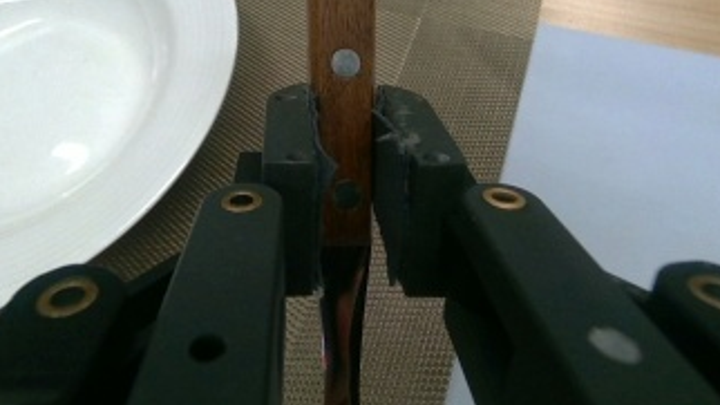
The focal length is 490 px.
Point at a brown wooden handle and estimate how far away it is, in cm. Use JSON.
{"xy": [345, 133], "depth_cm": 9.5}
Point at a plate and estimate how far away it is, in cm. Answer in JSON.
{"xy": [36, 43], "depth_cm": 24.7}
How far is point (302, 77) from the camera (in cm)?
22.3
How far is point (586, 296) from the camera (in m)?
0.054
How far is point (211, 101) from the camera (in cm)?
18.1
